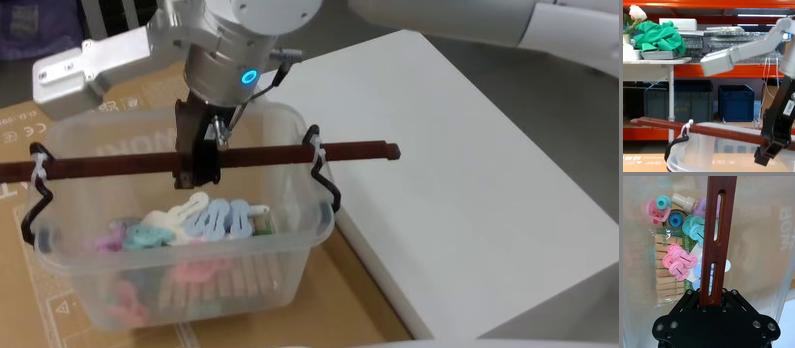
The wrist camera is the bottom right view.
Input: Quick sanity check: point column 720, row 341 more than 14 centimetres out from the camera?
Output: Nope
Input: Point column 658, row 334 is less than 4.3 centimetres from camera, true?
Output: Nope
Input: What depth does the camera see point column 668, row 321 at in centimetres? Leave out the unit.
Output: 11.0
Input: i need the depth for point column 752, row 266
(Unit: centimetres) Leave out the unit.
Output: 36.8
